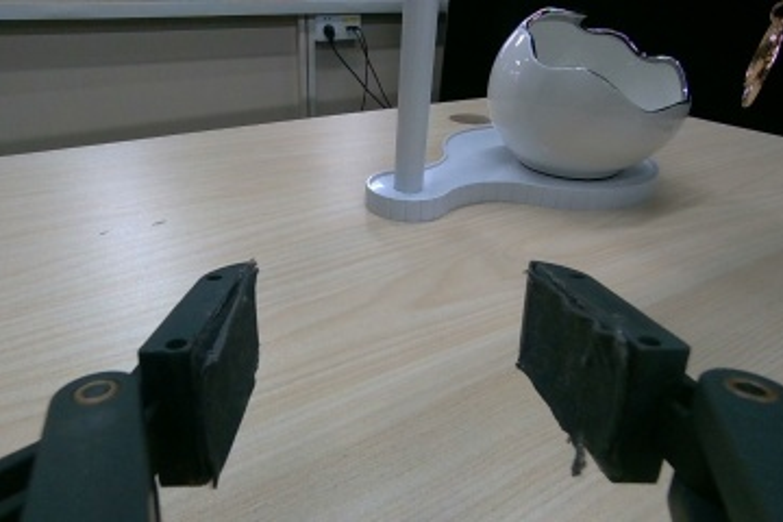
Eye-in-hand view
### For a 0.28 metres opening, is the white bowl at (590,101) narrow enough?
Yes

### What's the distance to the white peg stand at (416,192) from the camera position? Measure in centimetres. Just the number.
31.4

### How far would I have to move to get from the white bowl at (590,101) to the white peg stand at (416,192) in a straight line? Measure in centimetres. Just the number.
11.9

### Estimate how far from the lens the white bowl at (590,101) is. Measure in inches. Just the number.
11.3

